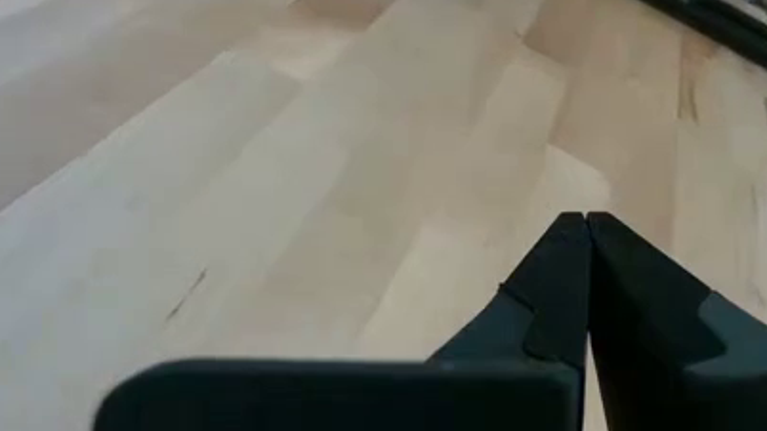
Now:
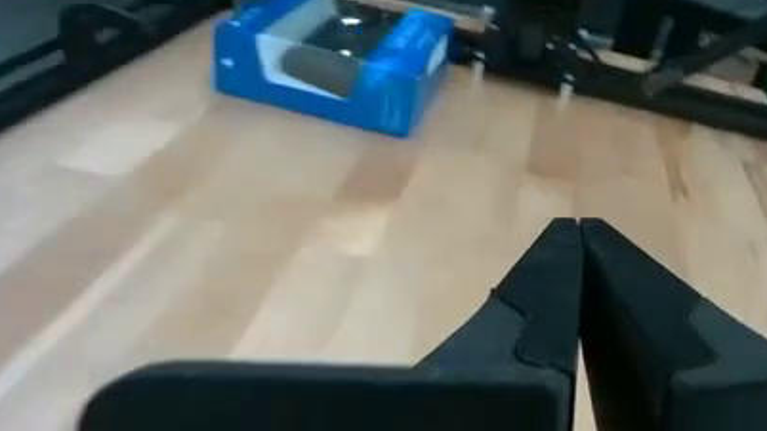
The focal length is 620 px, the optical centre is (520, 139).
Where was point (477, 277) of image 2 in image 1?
[431, 139]
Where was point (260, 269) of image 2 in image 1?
[169, 61]
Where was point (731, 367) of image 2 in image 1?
on the gripper
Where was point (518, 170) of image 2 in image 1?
[513, 39]
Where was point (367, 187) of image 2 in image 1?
[331, 9]
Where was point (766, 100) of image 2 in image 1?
out of view
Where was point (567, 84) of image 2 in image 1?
out of view
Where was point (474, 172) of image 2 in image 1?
[462, 27]
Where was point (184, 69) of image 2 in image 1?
out of view
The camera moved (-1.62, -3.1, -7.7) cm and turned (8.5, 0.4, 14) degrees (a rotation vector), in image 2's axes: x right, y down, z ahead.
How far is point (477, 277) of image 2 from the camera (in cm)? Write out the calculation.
Same point in image 1: (431, 139)
Lens distortion: small
Without the rotation = (431, 139) rotated by (-8.5, -0.4, -14) degrees = (439, 253)
Disparity in x = 439 - 477 = -38 px
Pixels from centre = 439 - 520 = -81 px
Depth = (focal length × move right - pixels from centre × move ahead) / disparity = (620 × (-1.62) - (-81) × (-7.7)) / (-38) = (-1004.4 - 623.7) / (-38) = -1628.1 / (-38) = 42.8 cm
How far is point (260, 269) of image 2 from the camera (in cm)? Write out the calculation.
Same point in image 1: (169, 61)
Lens distortion: small
Without the rotation = (169, 61) rotated by (-8.5, -0.4, -14) degrees = (165, 241)
Disparity in x = 165 - 260 = -95 px
Pixels from centre = 165 - 520 = -355 px
Depth = (focal length × move right - pixels from centre × move ahead) / disparity = (620 × (-1.62) - (-355) × (-7.7)) / (-95) = (-1004.4 - 2733.5) / (-95) = -3737.9 / (-95) = 39.3 cm
